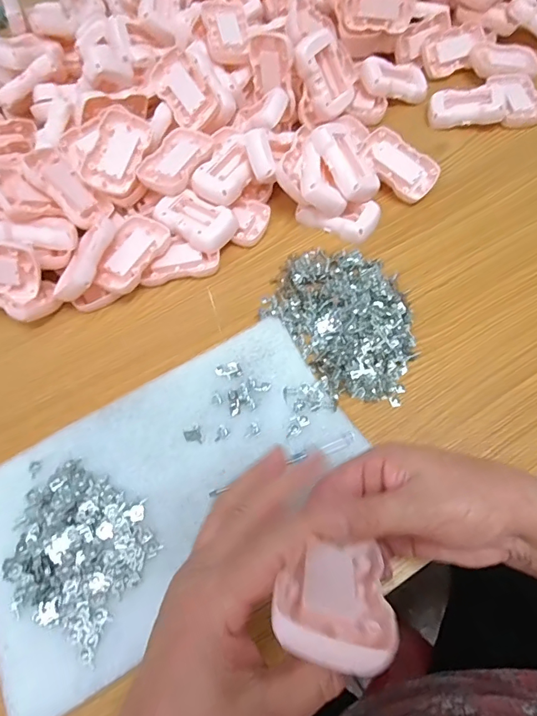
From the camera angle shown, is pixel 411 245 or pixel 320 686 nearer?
pixel 320 686

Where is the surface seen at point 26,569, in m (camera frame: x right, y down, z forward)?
(-0.180, 0.157, 0.322)

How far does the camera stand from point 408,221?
0.48m

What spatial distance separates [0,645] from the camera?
0.30 meters

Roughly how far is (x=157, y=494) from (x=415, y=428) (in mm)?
220

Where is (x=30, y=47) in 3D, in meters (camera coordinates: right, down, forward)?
(-0.288, -0.376, 0.525)

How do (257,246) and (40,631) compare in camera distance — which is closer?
(40,631)

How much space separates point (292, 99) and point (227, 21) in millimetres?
125

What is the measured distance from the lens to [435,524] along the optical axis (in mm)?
237

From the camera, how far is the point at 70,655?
29.7 centimetres

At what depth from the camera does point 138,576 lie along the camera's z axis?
0.32 metres

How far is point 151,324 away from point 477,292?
327 mm

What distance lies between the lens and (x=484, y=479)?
24.4 cm

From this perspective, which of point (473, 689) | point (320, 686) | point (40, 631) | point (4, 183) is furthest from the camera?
point (4, 183)

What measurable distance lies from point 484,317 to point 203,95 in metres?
0.40

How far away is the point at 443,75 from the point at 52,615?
75.5 centimetres

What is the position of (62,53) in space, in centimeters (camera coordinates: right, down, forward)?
(-26.5, -39.2, 55.8)

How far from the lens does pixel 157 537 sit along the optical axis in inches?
13.01

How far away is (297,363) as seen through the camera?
0.39 meters

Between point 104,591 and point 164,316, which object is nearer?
point 104,591

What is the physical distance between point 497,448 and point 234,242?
32.1 cm

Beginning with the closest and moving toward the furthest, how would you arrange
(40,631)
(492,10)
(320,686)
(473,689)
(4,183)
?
(320,686) → (40,631) → (473,689) → (4,183) → (492,10)

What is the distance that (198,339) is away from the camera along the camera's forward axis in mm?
421
